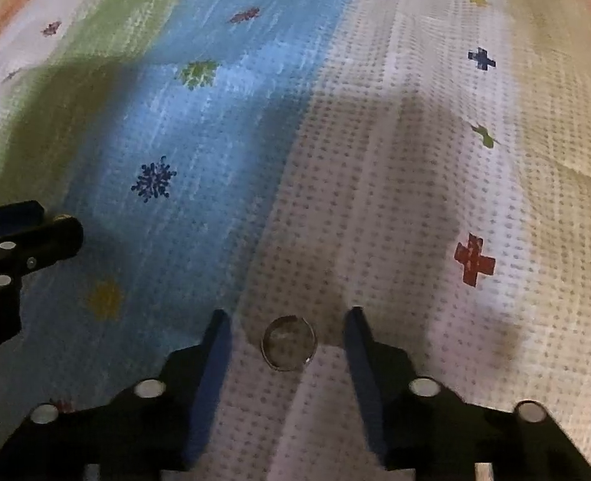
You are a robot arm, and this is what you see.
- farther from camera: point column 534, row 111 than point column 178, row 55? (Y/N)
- N.
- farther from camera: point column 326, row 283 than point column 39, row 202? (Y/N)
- N.
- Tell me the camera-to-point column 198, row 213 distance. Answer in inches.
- 5.7 inches.
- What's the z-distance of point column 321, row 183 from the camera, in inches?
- Roughly 5.6 inches from the viewpoint.
